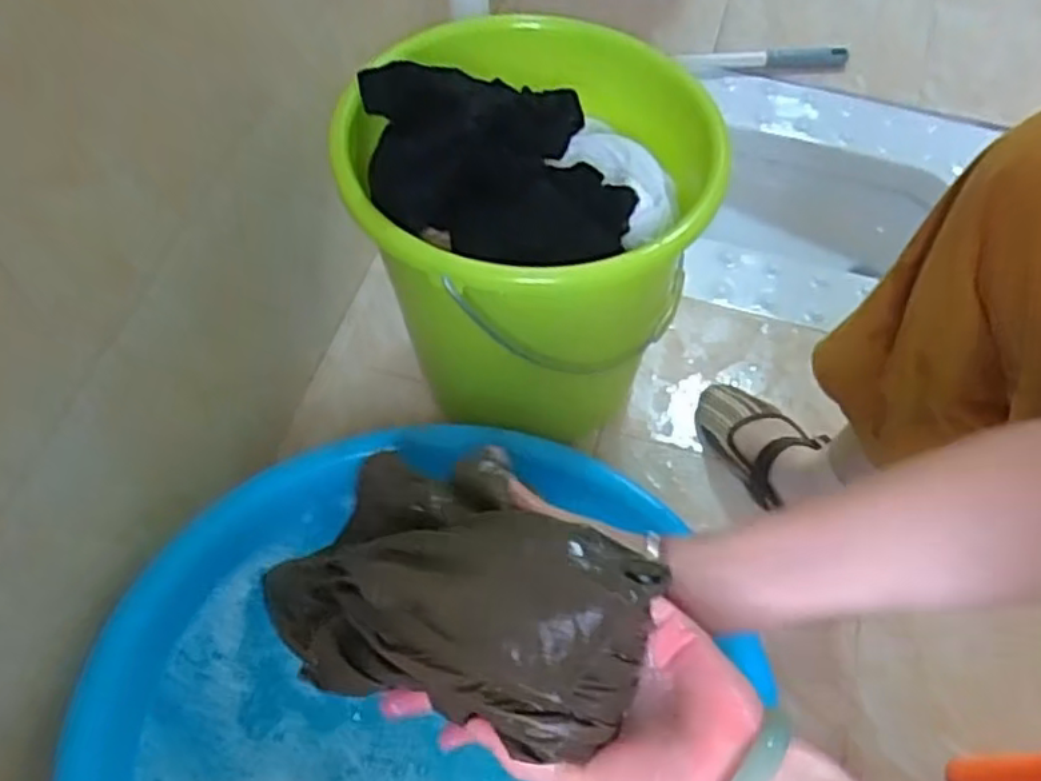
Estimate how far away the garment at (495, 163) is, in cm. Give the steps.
Opposite edges: (369, 155), (635, 205)
Real size ≈ 21.5 cm
Size in the image = √((635 - 369)² + (205 - 155)²) = 271 px
Focal length ≈ 840 px
Distance = focal length × real size / size in the image = 840 × 21.5 / 271 = 66.6 cm
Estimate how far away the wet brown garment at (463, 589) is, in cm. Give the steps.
Opposite edges: (263, 574), (632, 705)
Real size ≈ 19.8 cm
Size in the image = √((632 - 263)² + (705 - 574)²) = 392 px
Distance = focal length × real size / size in the image = 840 × 19.8 / 392 = 42.4 cm
